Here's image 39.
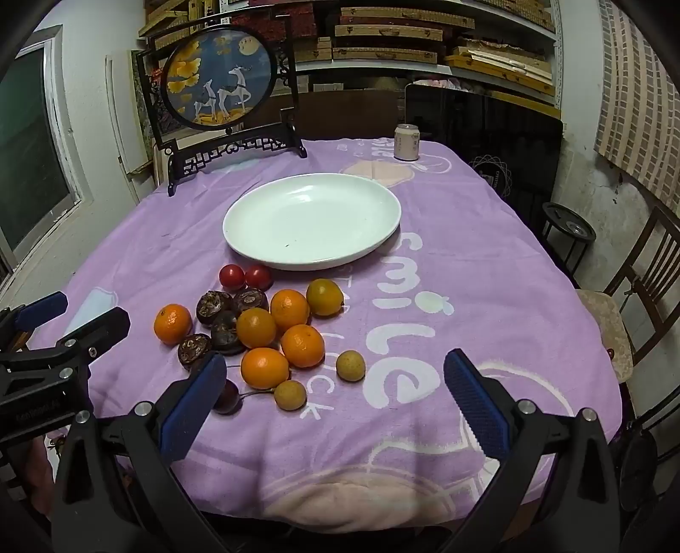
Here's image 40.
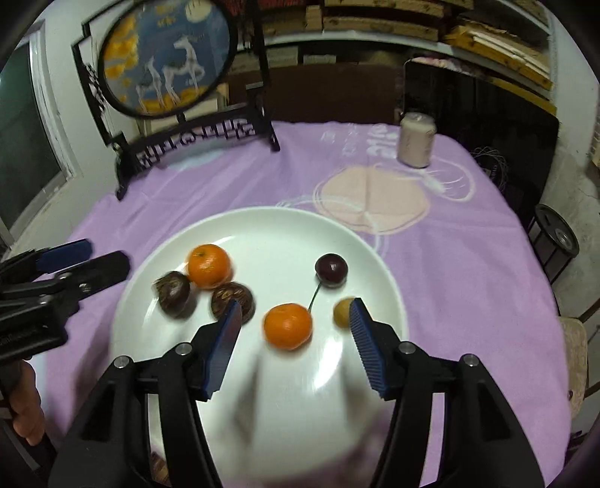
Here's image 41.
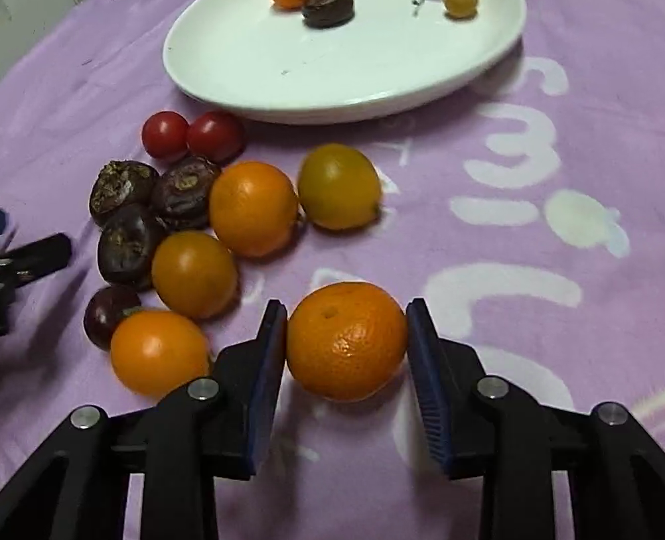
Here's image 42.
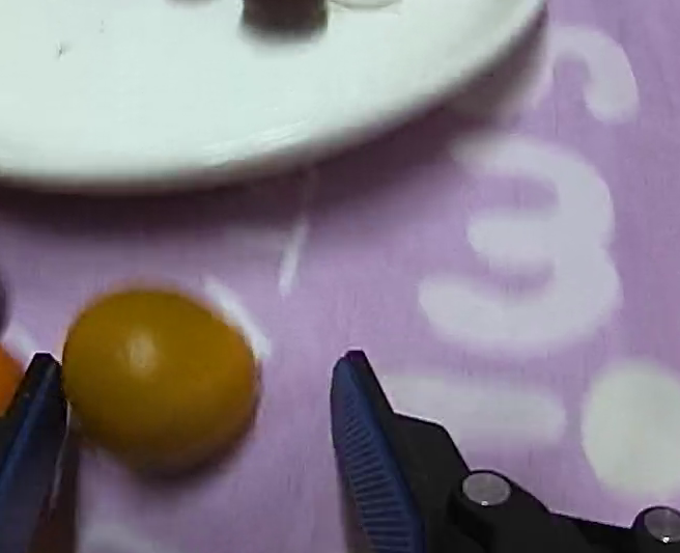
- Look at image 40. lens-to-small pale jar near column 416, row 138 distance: 32 cm.
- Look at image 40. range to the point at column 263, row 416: 14 cm.
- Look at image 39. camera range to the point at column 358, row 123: 117 cm.
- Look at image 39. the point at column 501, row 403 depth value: 6 cm.
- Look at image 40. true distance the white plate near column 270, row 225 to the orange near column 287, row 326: 12 cm.
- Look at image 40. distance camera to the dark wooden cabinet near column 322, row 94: 91 cm.
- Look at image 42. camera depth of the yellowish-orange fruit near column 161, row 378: 11 cm.
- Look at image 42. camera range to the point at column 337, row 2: 19 cm.
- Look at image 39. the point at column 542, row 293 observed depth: 25 cm.
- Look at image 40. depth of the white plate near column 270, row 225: 25 cm.
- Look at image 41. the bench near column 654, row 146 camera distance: 17 cm.
